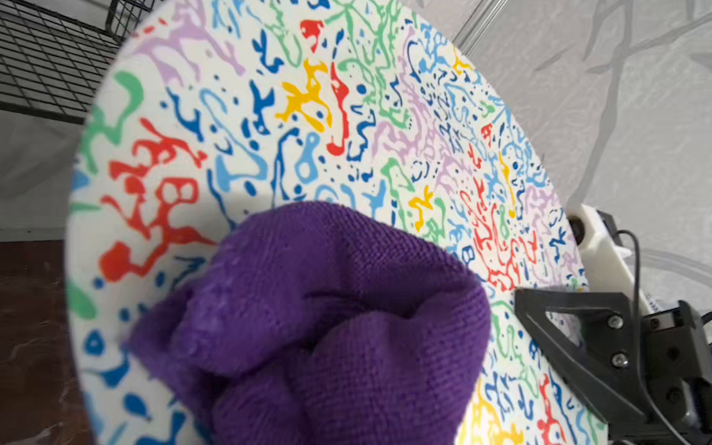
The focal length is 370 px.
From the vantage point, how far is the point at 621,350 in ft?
0.597

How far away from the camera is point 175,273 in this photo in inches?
3.54

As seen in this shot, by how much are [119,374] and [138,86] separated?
5.9 centimetres

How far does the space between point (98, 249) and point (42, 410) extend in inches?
15.97

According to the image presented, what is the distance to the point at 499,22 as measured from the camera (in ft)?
2.325

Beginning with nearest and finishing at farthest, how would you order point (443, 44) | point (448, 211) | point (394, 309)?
point (394, 309) → point (448, 211) → point (443, 44)

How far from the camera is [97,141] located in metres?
0.084

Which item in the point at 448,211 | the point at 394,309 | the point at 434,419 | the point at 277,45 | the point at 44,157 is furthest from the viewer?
the point at 44,157

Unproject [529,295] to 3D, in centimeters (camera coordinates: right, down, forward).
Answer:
(8.9, 3.5, 18.0)

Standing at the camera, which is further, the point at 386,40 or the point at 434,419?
the point at 386,40

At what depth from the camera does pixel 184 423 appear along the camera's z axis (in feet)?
0.266

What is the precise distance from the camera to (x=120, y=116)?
0.089 meters

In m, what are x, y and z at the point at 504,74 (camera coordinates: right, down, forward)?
(0.295, -0.273, 0.704)

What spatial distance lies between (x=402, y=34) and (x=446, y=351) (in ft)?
0.557

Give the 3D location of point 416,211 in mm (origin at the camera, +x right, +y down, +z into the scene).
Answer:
(27, -4, 159)

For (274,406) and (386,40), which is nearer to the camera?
(274,406)

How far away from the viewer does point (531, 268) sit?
0.202 meters

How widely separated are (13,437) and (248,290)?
40.8 centimetres

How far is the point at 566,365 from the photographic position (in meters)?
0.174

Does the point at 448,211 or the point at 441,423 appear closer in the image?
the point at 441,423

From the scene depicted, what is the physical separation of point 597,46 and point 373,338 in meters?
0.748

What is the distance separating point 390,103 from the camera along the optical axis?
6.82 inches

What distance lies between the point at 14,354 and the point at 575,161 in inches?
30.90
